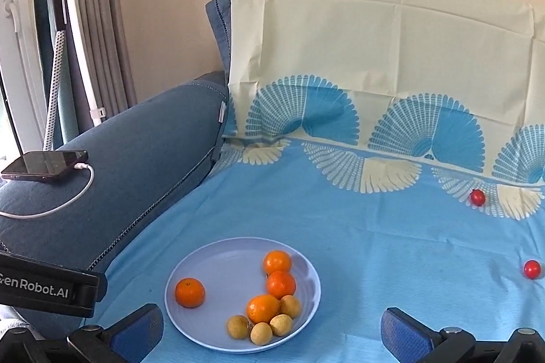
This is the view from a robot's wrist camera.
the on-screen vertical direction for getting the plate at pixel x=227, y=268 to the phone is up
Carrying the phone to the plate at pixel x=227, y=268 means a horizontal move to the right in the frame.
